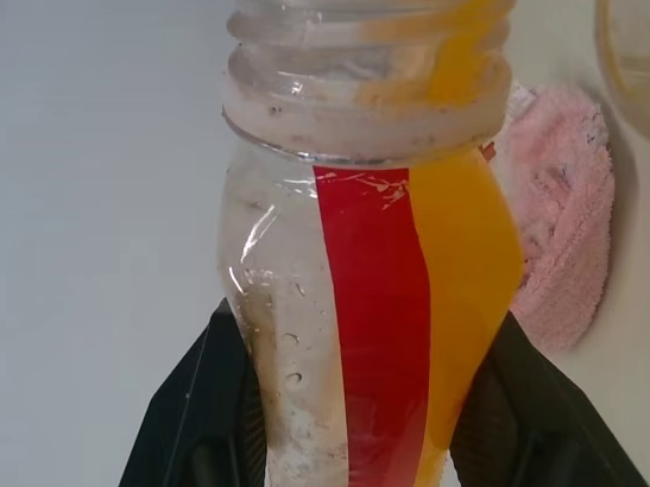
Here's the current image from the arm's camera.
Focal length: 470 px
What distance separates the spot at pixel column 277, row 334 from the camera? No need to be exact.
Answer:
The camera is 7 cm from the spot at pixel column 277, row 334.
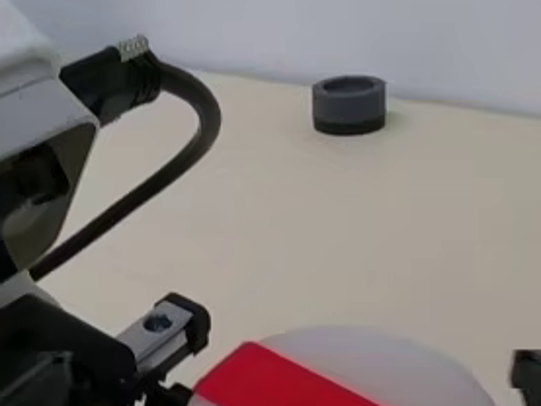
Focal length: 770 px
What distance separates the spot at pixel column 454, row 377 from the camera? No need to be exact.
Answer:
The camera is 11 cm from the spot at pixel column 454, row 377.
